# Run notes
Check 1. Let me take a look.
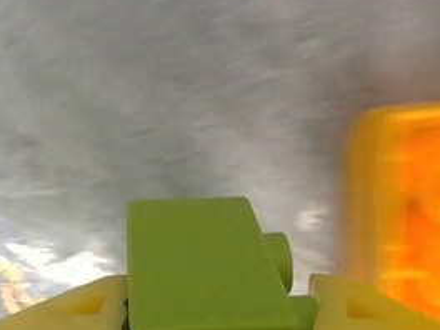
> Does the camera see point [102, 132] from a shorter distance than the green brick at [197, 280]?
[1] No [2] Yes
1
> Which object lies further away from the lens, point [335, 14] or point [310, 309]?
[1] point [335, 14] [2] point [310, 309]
1
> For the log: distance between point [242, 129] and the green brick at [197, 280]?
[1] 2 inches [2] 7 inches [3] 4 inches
1
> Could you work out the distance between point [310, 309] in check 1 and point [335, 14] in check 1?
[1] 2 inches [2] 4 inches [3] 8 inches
1
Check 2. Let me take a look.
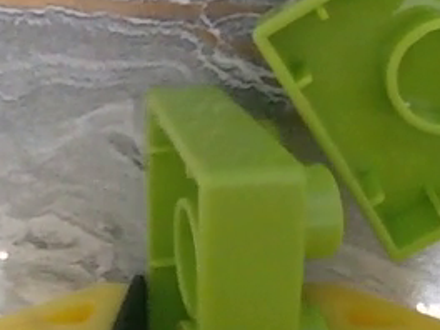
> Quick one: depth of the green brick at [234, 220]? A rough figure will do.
2 inches
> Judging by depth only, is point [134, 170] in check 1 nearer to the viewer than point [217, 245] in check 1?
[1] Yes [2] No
2
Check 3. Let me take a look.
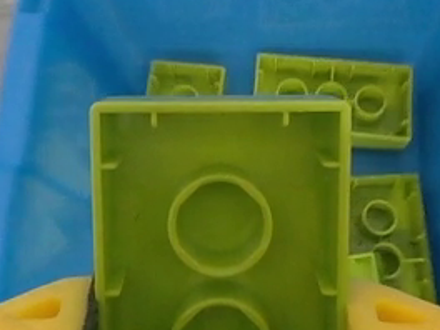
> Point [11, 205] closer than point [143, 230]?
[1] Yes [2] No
2
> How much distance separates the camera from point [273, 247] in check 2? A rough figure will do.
2 inches
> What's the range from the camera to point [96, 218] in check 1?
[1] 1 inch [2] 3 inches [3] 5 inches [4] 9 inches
3
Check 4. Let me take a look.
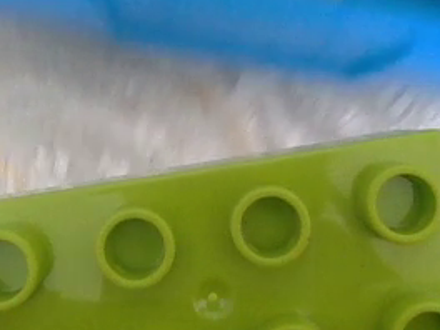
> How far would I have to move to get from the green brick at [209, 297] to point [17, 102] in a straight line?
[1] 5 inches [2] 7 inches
1
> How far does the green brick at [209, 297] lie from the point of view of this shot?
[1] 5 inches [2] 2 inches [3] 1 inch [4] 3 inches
4
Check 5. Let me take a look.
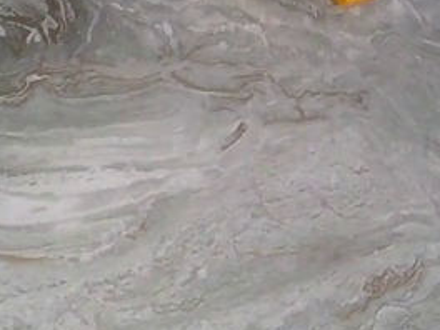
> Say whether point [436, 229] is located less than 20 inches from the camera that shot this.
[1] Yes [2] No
1
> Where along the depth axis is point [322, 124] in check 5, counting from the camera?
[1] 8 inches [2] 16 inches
2
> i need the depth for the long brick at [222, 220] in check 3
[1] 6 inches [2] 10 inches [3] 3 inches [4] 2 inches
3
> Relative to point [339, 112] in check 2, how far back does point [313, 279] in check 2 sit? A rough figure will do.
1 inch
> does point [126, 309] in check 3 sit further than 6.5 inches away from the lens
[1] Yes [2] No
2
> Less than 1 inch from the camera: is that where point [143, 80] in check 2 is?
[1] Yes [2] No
2
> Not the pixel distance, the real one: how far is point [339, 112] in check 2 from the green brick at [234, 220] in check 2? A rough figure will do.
1 inch
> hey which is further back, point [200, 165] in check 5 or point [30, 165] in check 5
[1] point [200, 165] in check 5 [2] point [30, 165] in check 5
1
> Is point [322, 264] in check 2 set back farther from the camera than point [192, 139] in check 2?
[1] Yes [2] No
1
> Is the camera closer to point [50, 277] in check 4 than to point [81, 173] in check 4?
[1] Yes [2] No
1
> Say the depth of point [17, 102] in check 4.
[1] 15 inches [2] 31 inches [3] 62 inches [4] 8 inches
4
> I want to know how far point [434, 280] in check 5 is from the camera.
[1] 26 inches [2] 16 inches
2
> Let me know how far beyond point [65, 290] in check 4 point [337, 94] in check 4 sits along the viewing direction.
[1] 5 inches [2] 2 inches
1
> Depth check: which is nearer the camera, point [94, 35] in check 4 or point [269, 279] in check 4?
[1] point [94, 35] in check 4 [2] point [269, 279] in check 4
2
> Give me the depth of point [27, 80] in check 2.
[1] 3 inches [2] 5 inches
1
